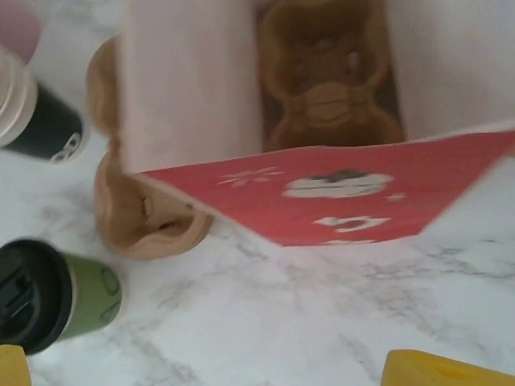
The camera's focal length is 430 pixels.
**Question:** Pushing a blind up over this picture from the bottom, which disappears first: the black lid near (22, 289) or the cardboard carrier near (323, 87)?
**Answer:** the black lid

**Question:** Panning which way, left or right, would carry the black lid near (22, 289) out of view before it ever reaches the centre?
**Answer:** right

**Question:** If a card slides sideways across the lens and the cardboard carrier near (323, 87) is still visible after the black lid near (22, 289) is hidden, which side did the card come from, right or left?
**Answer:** left

